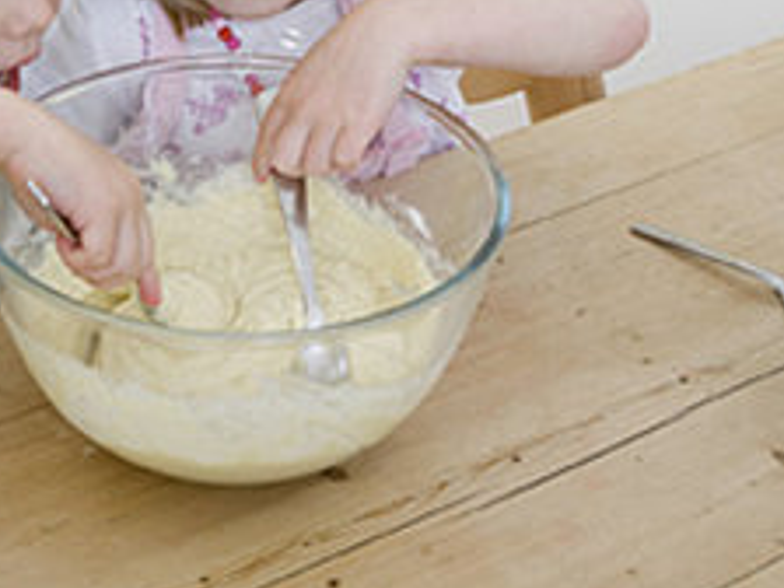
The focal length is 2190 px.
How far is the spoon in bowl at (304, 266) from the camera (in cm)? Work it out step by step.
Edge pixels: (297, 178), (326, 383)
True size across the view ≈ 10.2 cm
Size in pixels = √((326 - 297)² + (383 - 178)²) = 207 px
Distance from the camera = focal length · true size / size in pixels = 2190 · 10.2 / 207 = 107.9 cm
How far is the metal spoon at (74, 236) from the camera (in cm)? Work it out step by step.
Edge pixels: (24, 191), (160, 316)
True size across the view ≈ 8.8 cm
Size in pixels = √((160 - 24)² + (316 - 191)²) = 185 px
Distance from the camera = focal length · true size / size in pixels = 2190 · 8.8 / 185 = 104.2 cm
